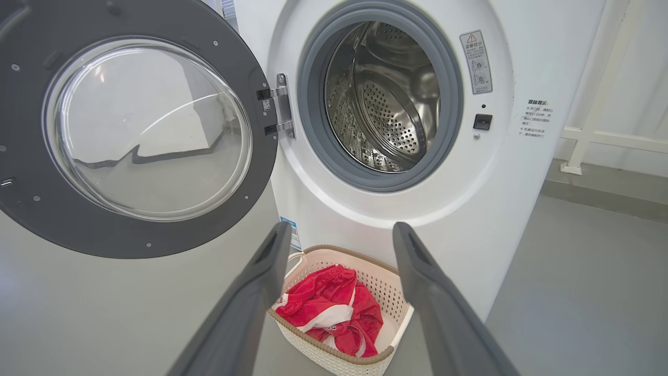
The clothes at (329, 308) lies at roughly 19.1 in from the camera.
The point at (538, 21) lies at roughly 10.4 in from the camera.
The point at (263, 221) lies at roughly 38.0 in from the camera.
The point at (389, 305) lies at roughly 22.4 in from the camera.
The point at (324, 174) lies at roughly 23.4 in from the camera.
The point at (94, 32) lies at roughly 12.6 in from the camera.
